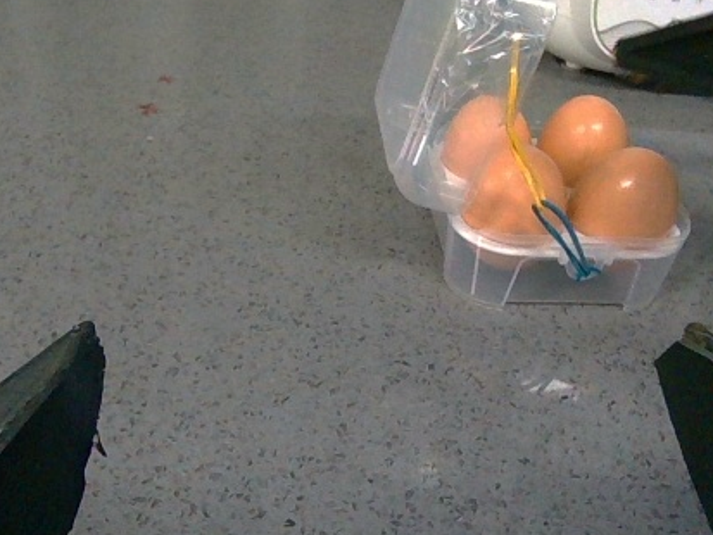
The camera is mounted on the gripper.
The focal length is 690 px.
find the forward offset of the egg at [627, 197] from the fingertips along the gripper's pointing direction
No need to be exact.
Around 6 inches
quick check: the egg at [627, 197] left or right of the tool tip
Right
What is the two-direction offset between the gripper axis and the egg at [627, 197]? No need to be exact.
4 inches right, 2 inches down
